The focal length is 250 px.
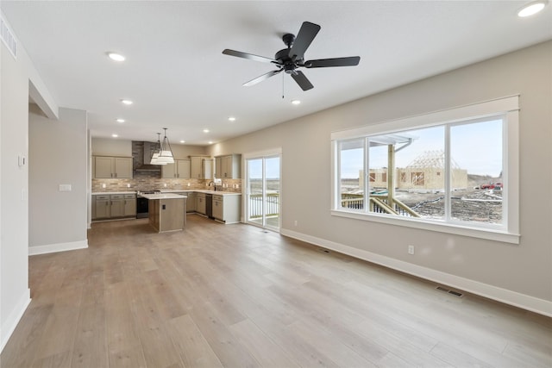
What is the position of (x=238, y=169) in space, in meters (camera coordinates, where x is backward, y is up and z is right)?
(-7.90, 0.46, -1.19)

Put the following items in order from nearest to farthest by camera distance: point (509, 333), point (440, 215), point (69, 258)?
point (509, 333) → point (440, 215) → point (69, 258)

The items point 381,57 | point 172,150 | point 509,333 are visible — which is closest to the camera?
point 509,333

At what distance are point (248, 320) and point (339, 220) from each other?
2712mm

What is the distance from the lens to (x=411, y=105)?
140 inches

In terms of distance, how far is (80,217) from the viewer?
484 centimetres

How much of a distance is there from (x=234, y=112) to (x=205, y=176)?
16.5 feet

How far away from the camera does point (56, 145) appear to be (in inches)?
181

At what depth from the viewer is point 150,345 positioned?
2.04 meters

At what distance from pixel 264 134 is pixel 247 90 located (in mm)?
2847

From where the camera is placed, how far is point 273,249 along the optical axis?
4746 mm

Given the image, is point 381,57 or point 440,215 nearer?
point 381,57

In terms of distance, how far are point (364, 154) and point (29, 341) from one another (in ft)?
15.1

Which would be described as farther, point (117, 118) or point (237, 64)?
point (117, 118)

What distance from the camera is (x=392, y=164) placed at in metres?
4.00

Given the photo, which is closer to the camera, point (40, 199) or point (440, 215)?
point (440, 215)

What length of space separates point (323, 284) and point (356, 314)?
710 mm

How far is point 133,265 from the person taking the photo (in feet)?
12.9

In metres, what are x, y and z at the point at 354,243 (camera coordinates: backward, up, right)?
(-4.32, -1.03, 1.37)

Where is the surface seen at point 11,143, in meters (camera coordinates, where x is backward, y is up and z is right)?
(-2.22, 0.36, -2.36)

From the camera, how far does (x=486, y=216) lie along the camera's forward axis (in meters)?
2.99

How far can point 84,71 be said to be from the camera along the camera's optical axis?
3.19 metres

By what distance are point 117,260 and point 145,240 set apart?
1291 mm
